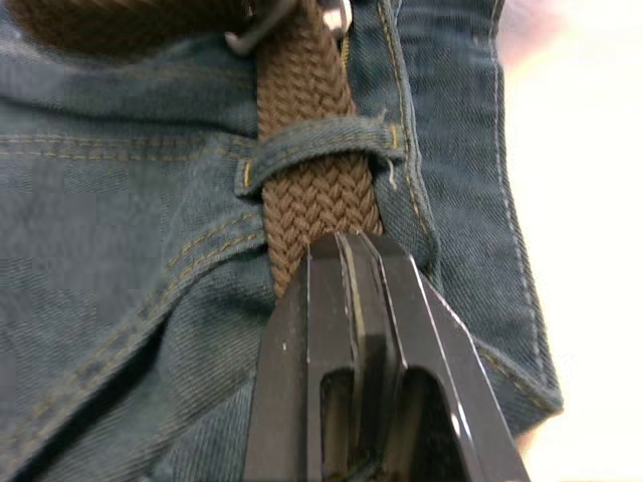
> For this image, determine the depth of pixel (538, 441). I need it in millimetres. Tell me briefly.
Relative to the camera, pixel (538, 441) sits at a depth of 85 millimetres.
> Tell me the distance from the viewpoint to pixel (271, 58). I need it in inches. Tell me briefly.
The camera sees pixel (271, 58) at a depth of 4.3 inches.
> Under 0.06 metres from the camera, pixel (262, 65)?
no
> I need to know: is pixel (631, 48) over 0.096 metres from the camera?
yes
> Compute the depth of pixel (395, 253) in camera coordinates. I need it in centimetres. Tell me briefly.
The distance from the camera to pixel (395, 253) is 7.5 centimetres.
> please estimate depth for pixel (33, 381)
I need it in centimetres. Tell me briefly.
The camera is separated from pixel (33, 381) by 8.6 centimetres.
